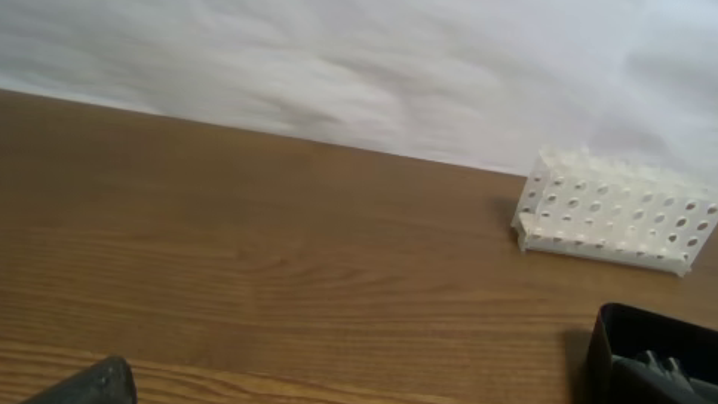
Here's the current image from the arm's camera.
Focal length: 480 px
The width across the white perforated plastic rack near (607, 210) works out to 3.9 inches.
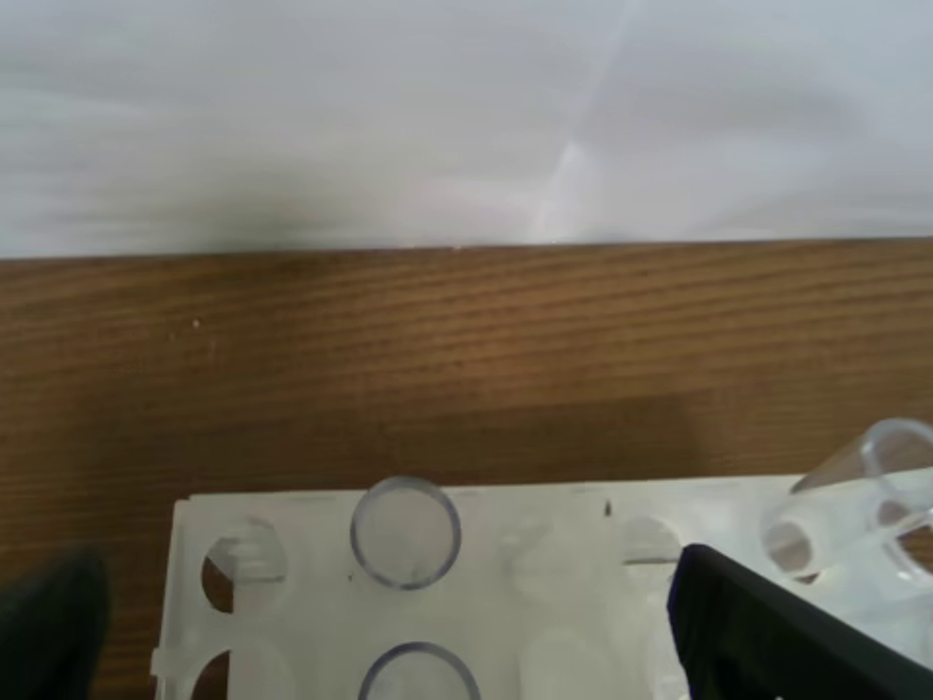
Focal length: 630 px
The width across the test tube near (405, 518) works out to 0.9 inches.
